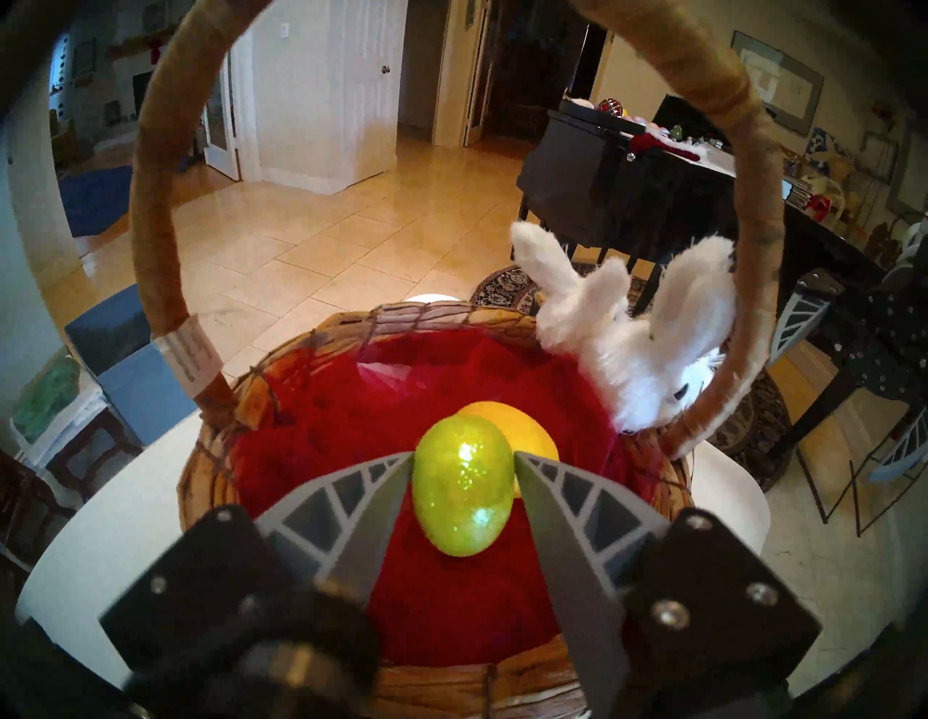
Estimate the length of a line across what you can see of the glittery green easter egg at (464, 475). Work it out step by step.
True size: about 4.8 cm
Endpoints: (464, 412), (464, 557)
Apparent size = 557 - 412 = 145 px
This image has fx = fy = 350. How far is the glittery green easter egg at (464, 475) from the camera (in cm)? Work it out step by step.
Depth = focal length * true size / apparent size = 350 * 4.8 / 145 = 11.6 cm
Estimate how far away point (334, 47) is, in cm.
207.2
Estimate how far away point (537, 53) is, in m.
3.557
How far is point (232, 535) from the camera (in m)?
0.066
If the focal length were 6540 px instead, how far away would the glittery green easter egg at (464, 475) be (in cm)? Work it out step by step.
Depth = focal length * true size / apparent size = 6540 * 4.8 / 145 = 216.5 cm
